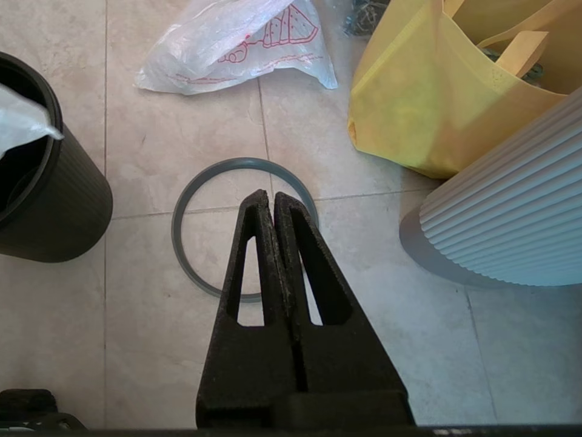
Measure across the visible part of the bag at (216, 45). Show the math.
Physical size ≈ 31.5 cm
Endpoints: (152, 49), (324, 41)
Apparent size = √((324 - 152)² + (49 - 41)²) = 172 px
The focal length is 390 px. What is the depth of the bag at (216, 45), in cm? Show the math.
Depth = focal length · physical size / apparent size = 390 · 31.5 / 172 = 71.4 cm
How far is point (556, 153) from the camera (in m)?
0.325
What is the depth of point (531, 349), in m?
0.618
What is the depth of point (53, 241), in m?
0.556
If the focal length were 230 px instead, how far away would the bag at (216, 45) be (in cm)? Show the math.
Depth = focal length · physical size / apparent size = 230 · 31.5 / 172 = 42.1 cm
